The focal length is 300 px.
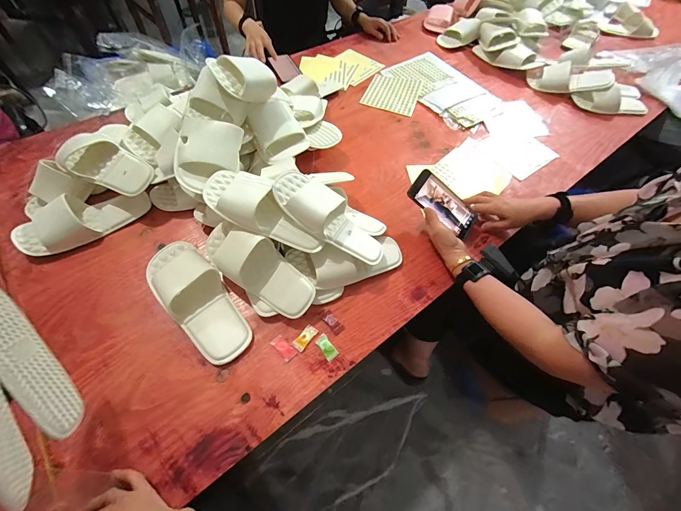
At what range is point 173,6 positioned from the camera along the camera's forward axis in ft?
6.210

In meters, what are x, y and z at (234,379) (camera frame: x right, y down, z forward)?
(-0.174, 0.202, 0.488)

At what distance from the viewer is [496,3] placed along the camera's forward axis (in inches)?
39.82

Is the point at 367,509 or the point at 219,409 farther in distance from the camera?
the point at 367,509

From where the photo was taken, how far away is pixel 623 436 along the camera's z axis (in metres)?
0.848

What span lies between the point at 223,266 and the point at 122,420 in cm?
26.8

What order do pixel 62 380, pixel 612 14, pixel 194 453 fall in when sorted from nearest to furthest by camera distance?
pixel 62 380, pixel 194 453, pixel 612 14

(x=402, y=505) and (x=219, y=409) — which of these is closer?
(x=219, y=409)

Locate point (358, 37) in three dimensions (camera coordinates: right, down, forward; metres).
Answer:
(0.064, -0.767, 1.051)

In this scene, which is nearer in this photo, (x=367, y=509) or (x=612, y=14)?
(x=367, y=509)

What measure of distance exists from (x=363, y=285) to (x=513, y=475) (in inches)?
29.09

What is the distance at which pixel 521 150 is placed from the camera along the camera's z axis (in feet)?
2.617

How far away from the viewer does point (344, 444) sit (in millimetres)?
862

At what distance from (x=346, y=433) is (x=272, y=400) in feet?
1.689

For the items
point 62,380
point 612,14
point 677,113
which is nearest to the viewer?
point 62,380

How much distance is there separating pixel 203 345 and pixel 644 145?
1.572 metres

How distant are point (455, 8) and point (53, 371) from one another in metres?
1.459

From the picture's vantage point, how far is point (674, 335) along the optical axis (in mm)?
326

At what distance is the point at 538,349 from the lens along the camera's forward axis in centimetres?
44.5

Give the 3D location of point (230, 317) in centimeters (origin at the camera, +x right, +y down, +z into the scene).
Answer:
(-19.1, 10.7, 51.9)

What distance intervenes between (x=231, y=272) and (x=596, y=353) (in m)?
0.533

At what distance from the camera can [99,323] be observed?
1.662 feet

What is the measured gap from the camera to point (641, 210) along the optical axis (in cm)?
45.8
